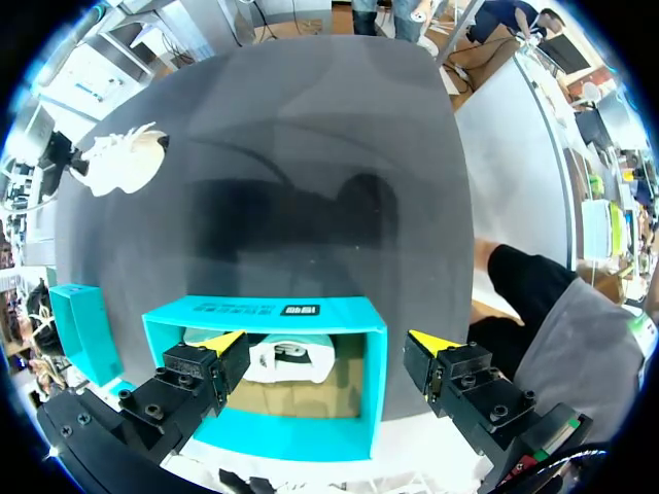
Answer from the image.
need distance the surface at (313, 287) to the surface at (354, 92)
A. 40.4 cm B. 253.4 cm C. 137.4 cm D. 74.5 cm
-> A
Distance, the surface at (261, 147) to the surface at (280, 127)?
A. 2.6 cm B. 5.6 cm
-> B
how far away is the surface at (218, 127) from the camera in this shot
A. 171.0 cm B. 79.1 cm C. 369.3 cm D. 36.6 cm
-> D
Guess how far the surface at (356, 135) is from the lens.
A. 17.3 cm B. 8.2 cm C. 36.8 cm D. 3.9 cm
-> C
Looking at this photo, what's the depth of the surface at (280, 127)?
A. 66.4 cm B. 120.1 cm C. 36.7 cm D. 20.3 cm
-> C
